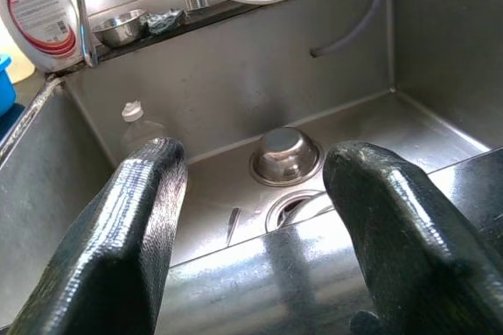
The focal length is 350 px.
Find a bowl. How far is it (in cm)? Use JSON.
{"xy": [284, 155], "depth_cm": 53.4}
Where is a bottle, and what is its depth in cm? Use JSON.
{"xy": [140, 126], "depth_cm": 50.3}
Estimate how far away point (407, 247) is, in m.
0.06
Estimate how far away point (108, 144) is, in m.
0.57
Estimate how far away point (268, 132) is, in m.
0.58
